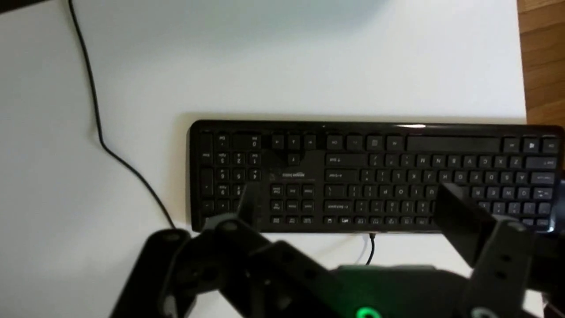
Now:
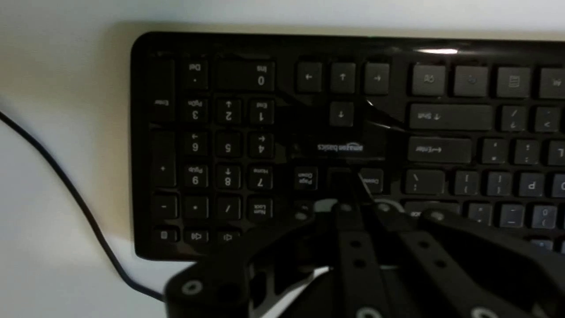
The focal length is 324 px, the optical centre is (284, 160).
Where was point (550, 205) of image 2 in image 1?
[395, 200]
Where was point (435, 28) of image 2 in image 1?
[339, 115]
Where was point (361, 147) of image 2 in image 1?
[303, 174]
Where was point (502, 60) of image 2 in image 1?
[369, 132]
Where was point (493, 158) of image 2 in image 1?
[366, 179]
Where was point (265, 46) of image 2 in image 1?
[256, 127]
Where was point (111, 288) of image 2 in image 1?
hidden
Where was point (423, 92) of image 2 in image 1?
[332, 148]
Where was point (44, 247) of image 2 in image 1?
[139, 227]
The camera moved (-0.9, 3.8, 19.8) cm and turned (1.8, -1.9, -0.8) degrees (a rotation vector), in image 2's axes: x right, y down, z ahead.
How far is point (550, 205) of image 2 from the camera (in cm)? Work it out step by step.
Match in image 1: (395, 200)
Lens distortion: small
Corrected for the turn = (395, 200) rotated by (-1.8, 1.9, 0.8) degrees = (407, 213)
Disparity in x = 407 - 550 = -143 px
Pixels from centre = 407 - 284 = 123 px
Depth = (focal length × move right - pixels from centre × move ahead) / disparity = (324 × (-0.9) - 123 × 19.8) / (-143) = (-291.6 - 2435.4) / (-143) = -2727 / (-143) = 19.1 cm
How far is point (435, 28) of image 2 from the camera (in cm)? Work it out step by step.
Match in image 1: (339, 115)
Lens distortion: small
Corrected for the turn = (339, 115) rotated by (-1.8, 1.9, 0.8) degrees = (350, 126)
Disparity in y = 126 - 28 = 98 px
Pixels from centre = 126 - 160 = -34 px
Depth = (focal length × move down - pixels from centre × move ahead) / disparity = (324 × 3.8 - (-34) × 19.8) / 98 = (1231.2 - (-673.2)) / 98 = 1904.4 / 98 = 19.4 cm
